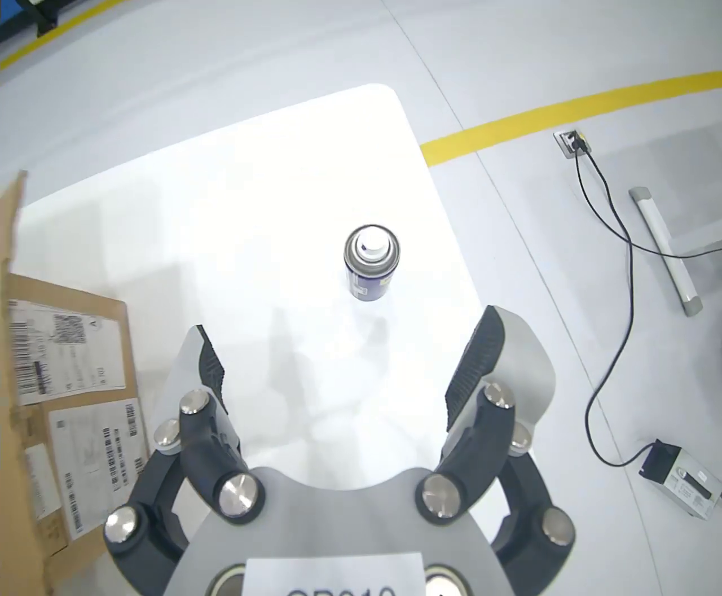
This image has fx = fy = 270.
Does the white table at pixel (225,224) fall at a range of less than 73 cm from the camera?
Yes.

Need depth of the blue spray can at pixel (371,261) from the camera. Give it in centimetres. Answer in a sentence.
The depth is 20.1 cm.

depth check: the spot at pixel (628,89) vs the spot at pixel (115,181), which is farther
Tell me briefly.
The spot at pixel (628,89), I'd say.

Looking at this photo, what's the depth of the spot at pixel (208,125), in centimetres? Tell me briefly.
Looks like 105.6 cm.

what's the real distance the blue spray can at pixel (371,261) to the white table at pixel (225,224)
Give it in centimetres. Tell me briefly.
Around 20.8 cm.

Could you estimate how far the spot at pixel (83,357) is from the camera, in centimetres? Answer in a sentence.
The depth is 24.2 cm.

